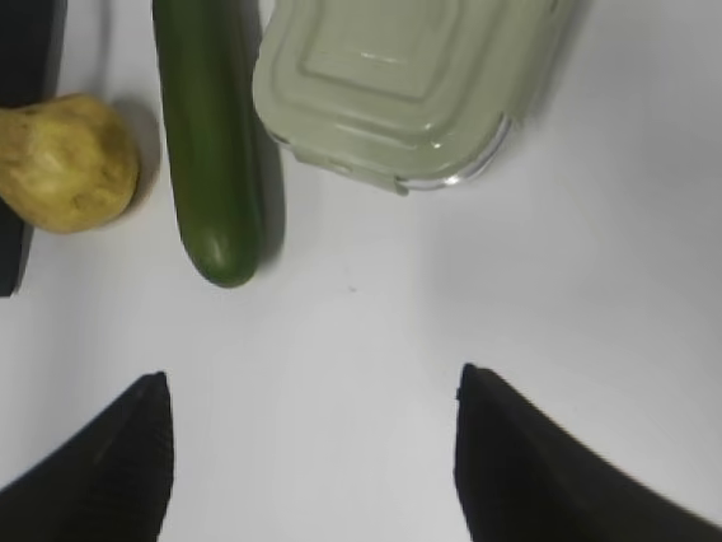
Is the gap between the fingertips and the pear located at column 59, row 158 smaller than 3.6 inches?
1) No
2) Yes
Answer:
1)
